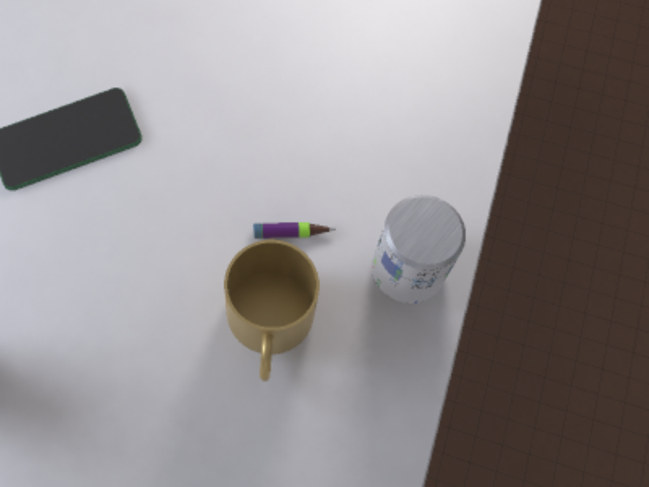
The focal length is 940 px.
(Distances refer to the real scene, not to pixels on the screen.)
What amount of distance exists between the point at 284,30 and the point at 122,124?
220 mm

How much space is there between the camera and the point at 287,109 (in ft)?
3.404

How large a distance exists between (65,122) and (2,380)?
0.944 feet

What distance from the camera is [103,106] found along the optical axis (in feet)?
3.329

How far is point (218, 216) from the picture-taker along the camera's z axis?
987 millimetres

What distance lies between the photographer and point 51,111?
1.008 metres

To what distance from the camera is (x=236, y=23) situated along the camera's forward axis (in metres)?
1.073

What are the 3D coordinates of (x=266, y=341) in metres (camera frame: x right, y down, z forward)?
(-0.053, 0.089, 0.864)

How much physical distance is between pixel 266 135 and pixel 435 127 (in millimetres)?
184

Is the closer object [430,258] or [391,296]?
[430,258]

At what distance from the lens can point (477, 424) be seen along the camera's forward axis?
1674mm

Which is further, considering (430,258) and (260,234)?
(260,234)

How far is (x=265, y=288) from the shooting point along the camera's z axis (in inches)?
37.73

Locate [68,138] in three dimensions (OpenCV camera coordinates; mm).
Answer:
(-278, -114, 998)

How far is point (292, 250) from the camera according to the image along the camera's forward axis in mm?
893

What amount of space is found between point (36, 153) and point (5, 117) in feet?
0.211
